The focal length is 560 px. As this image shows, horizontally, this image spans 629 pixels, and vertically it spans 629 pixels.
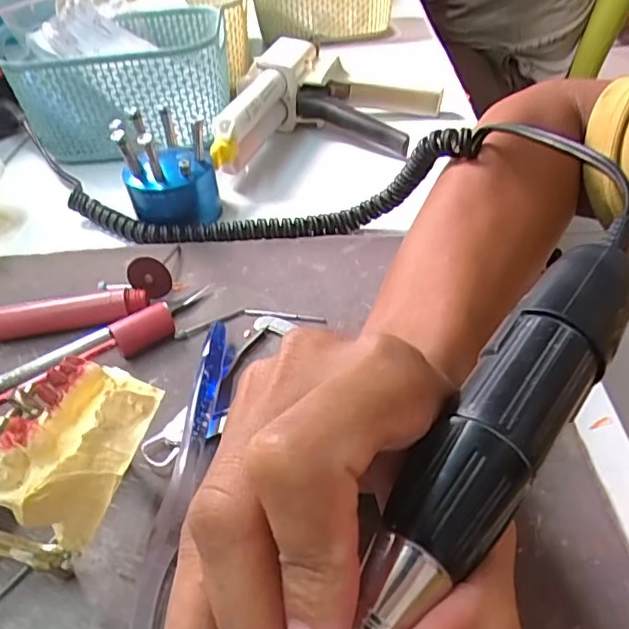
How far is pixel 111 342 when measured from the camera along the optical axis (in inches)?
11.09

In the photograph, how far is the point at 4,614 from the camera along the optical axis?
19.9 centimetres

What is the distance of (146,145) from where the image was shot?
329mm

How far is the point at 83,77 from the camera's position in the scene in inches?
16.11

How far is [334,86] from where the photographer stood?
480 mm

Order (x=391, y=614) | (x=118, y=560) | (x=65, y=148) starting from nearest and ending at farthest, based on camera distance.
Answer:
(x=391, y=614) → (x=118, y=560) → (x=65, y=148)

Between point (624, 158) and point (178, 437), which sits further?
point (624, 158)

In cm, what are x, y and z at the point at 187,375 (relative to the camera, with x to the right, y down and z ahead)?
(-6.2, 3.0, 27.4)

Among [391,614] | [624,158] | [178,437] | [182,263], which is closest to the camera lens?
[391,614]

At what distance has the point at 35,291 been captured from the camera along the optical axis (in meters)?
0.339

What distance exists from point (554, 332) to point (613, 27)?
3.714 ft

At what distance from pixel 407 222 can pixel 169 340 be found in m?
0.165

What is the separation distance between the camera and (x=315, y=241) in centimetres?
34.8

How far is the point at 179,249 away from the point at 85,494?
0.696 ft

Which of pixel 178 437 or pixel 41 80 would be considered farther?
pixel 41 80

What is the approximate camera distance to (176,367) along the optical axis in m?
0.280

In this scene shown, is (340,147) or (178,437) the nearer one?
(178,437)

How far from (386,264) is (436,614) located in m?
0.226

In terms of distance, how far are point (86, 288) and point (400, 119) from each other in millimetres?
293

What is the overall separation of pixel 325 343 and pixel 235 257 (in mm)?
207

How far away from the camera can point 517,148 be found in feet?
0.969

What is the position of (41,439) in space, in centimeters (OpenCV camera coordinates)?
(-7.8, 3.6, 16.1)

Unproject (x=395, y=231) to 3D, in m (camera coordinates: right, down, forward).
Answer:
(0.051, -0.053, 0.359)
